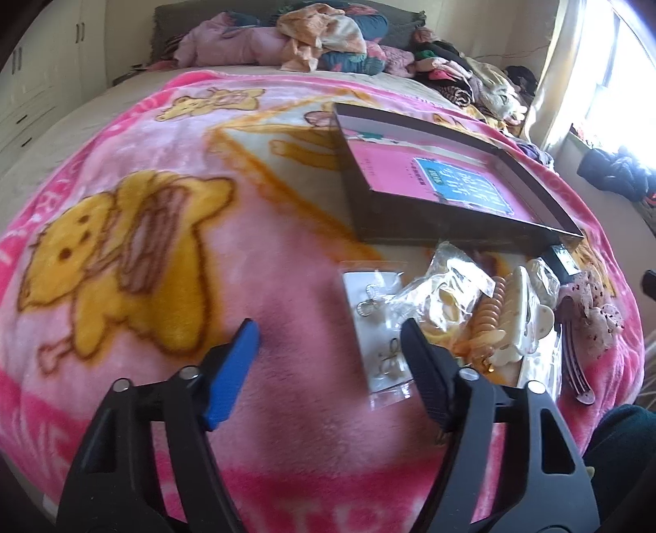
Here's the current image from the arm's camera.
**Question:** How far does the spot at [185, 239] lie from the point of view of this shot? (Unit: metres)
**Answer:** About 0.136 m.

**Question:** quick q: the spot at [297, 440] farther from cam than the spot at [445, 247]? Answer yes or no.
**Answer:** No

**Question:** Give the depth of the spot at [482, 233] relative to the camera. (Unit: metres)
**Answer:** 0.169 m or so.

